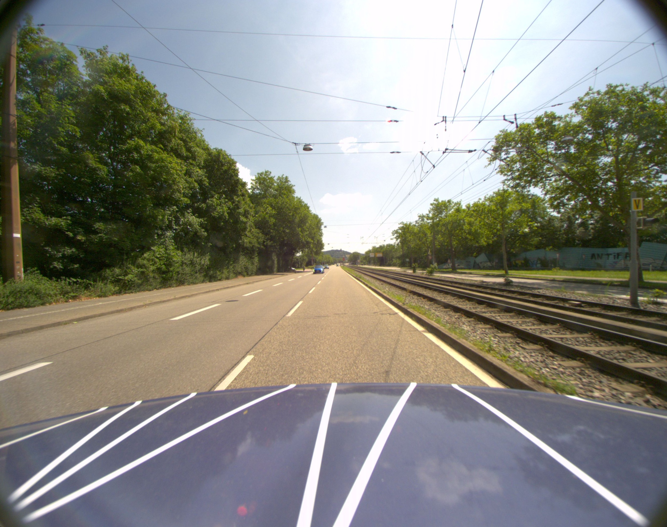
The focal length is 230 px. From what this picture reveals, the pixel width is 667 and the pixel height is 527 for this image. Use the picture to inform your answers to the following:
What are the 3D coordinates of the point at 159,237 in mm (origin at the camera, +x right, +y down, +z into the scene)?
(-12735, -2103, 17035)

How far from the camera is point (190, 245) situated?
19.7 m

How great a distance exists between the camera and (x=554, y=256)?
1824 inches

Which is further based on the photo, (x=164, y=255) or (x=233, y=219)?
(x=233, y=219)

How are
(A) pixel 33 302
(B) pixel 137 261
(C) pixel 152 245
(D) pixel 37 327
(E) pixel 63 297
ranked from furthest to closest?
(C) pixel 152 245
(B) pixel 137 261
(E) pixel 63 297
(A) pixel 33 302
(D) pixel 37 327

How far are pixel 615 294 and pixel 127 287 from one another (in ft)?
83.8

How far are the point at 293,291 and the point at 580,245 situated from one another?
5769cm

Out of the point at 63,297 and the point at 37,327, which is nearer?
the point at 37,327

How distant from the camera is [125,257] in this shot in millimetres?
14289

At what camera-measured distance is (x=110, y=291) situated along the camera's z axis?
40.5ft

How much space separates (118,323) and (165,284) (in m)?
9.64

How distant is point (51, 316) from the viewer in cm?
834

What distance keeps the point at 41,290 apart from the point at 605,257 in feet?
216

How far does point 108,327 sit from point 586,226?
65759mm

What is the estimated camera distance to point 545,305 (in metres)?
8.56

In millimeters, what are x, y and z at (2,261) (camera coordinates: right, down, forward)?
(-15477, -199, 10907)

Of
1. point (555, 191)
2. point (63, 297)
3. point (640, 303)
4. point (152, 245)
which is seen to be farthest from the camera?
point (555, 191)

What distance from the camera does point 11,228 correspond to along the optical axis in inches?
356

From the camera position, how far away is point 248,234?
28.0 metres

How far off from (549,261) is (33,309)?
2628 inches

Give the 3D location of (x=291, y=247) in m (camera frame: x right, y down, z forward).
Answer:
(-10.01, -4.32, 53.57)

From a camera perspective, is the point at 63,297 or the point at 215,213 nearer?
the point at 63,297

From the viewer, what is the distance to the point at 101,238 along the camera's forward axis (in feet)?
41.7
